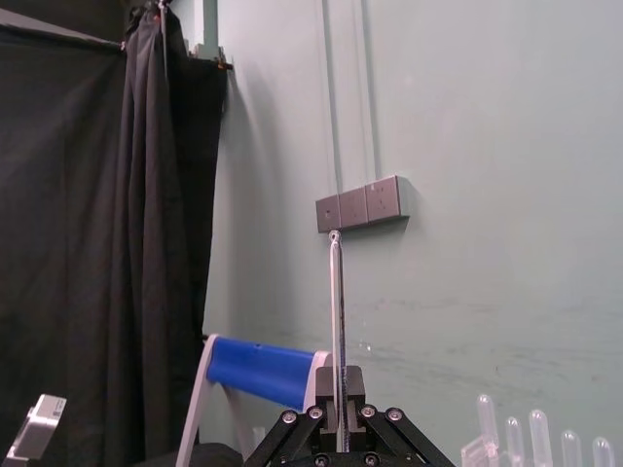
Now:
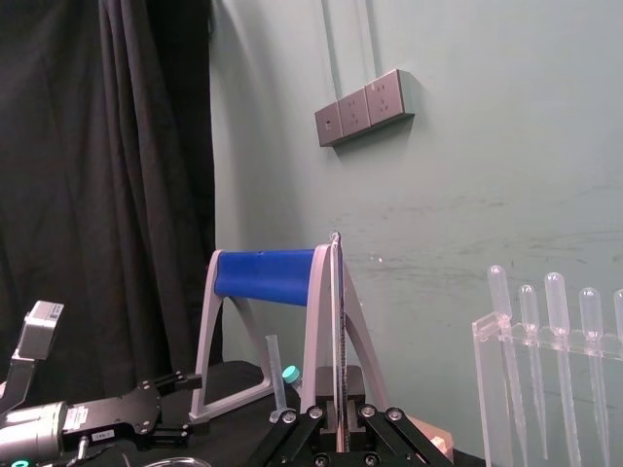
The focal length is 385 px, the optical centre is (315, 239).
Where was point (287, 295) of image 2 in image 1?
[283, 396]
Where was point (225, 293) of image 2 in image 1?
[217, 380]
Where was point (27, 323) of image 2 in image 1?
[31, 421]
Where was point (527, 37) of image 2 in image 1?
[511, 167]
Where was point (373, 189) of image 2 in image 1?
[366, 279]
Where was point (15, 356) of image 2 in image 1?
[10, 454]
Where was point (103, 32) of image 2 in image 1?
[126, 108]
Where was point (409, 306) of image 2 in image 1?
[395, 400]
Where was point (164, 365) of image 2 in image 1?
[137, 438]
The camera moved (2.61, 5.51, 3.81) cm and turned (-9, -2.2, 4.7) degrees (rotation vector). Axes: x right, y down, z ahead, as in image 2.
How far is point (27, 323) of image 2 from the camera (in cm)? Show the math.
In image 1: (31, 421)
Lens distortion: small
With the camera's turn undone = (31, 421) rotated by (9, 2.2, -4.7) degrees = (81, 368)
Shift in x = 81 − 27 = 54 px
Pixels from centre = 81 − 315 = -234 px
Depth = (focal length × move right − pixels from centre × move ahead) / shift = (385 × 2.61 − (-234) × 3.81) / 54 = (1004.85 − (-891.54)) / 54 = 1896.39 / 54 = 35.1 cm
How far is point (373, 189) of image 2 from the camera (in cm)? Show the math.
In image 1: (366, 279)
Lens distortion: small
With the camera's turn undone = (366, 279) rotated by (9, 2.2, -4.7) degrees = (382, 214)
Shift in y = 214 − 189 = 25 px
Pixels from centre = 214 − 239 = -25 px
Depth = (focal length × move down − pixels from centre × move ahead) / shift = (385 × 5.51 − (-25) × 3.81) / 25 = (2121.35 − (-95.25)) / 25 = 2216.6 / 25 = 88.7 cm
